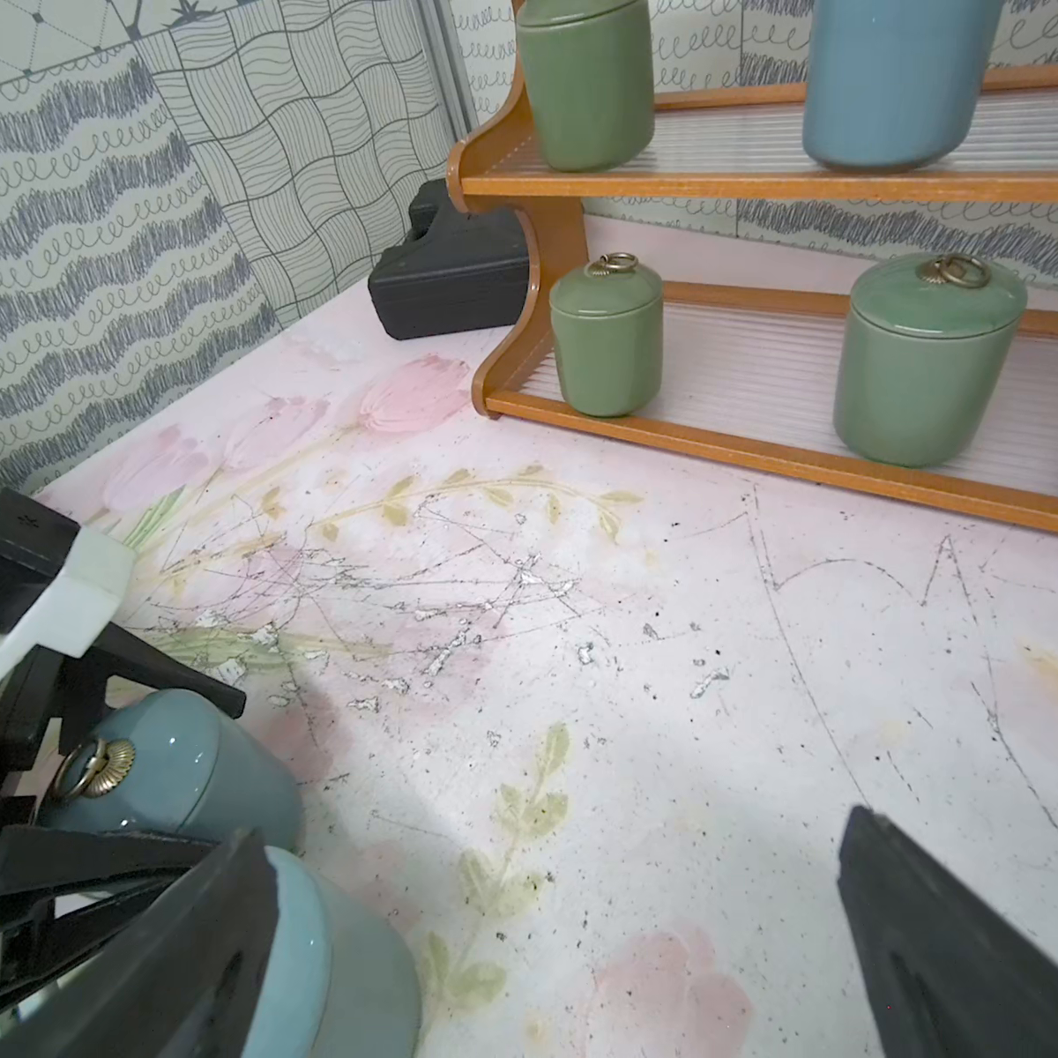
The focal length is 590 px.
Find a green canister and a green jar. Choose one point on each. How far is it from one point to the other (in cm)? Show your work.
Green canister: pixel (935, 310), depth ≈ 29.3 cm
Green jar: pixel (582, 41), depth ≈ 31.5 cm
Offset in the image plane ≈ 22.3 cm
Depth offset = 31.5 − 29.3 = 2.2 cm
Distance = √(offset in the image plane² + depth offset²) = √(22.3² + 2.2²) = 22.4 cm
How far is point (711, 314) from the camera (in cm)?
49.7
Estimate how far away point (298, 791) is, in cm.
30.9
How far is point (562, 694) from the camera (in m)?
0.316
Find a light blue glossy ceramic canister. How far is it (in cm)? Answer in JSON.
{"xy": [899, 56], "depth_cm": 24.8}
